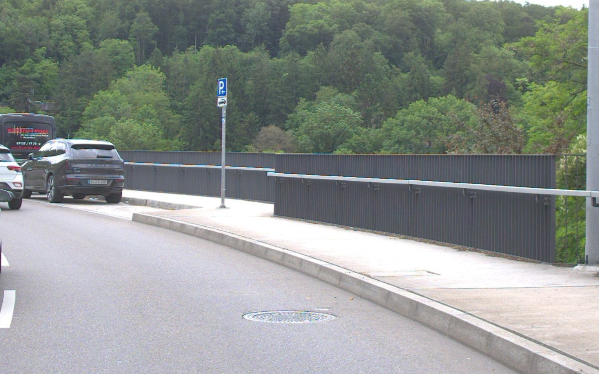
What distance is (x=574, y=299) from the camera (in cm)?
1236

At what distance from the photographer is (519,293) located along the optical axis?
42.4 ft

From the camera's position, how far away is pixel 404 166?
2174 centimetres

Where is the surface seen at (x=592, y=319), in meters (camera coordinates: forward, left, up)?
(10.91, -2.36, -1.06)

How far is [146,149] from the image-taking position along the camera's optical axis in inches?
1751

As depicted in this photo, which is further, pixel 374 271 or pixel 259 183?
pixel 259 183

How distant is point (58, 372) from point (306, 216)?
17.7 m

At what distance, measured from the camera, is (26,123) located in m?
41.6

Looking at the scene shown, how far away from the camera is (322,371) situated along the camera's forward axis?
31.2 ft

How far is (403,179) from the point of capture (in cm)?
2187

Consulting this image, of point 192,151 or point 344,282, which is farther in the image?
point 192,151

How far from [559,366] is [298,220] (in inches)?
679

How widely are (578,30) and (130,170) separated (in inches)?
558

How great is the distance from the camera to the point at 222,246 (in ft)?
69.0

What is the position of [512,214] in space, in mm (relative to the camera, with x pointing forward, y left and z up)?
(17424, -2753, -357)

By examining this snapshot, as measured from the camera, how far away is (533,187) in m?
16.8

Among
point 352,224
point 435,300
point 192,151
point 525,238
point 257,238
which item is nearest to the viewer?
point 435,300

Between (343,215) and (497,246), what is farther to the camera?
(343,215)

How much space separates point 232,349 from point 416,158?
11234mm

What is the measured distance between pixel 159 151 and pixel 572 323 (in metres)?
33.8

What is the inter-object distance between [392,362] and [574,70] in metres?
16.8

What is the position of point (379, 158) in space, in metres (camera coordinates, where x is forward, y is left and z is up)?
(23.02, -1.37, 0.48)

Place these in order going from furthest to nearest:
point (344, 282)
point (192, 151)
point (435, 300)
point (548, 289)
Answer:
1. point (192, 151)
2. point (344, 282)
3. point (548, 289)
4. point (435, 300)
